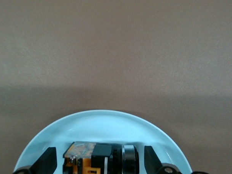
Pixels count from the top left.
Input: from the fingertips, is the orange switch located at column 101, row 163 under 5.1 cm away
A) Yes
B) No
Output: A)
